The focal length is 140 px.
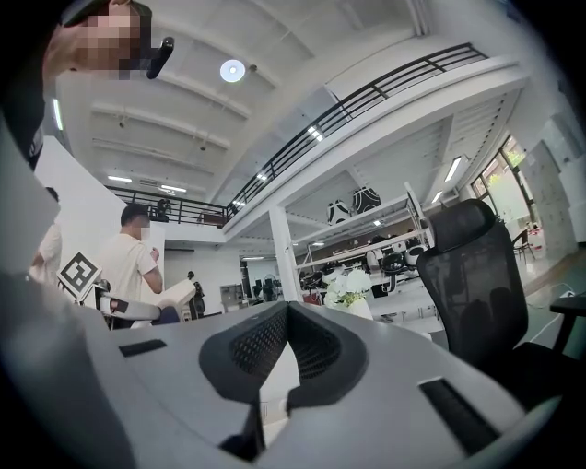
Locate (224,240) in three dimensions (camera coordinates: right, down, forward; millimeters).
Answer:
(-2162, 206, 4115)

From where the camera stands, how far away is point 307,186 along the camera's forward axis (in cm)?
221.4

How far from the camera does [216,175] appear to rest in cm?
558.9

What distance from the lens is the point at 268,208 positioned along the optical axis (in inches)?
107.87

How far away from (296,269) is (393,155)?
2.682 meters

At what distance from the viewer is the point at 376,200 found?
162.5 centimetres

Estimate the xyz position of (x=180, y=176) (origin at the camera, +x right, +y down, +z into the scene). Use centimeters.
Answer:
(-553.4, -285.0, 540.2)

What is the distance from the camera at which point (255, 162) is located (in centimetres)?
598.2

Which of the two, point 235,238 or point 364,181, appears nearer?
point 364,181

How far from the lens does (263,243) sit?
5.265 m

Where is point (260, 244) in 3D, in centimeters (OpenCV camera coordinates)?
(-128.1, 39.9, 534.9)

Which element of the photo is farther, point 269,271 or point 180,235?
point 269,271

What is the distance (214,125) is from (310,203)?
4684 mm

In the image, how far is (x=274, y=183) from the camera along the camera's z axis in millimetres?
2543

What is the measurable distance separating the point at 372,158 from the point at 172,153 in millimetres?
7029

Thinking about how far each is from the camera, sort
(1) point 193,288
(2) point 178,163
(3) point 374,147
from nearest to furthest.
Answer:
1. (1) point 193,288
2. (3) point 374,147
3. (2) point 178,163

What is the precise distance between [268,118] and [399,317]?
5.625 m

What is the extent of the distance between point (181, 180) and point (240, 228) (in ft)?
17.832

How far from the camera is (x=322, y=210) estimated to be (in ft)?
12.656

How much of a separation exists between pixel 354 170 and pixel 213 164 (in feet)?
20.197

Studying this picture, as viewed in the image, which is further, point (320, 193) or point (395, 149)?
point (320, 193)

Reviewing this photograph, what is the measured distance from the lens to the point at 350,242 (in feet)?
20.555

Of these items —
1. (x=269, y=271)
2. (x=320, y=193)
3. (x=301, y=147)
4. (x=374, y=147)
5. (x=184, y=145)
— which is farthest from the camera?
(x=269, y=271)
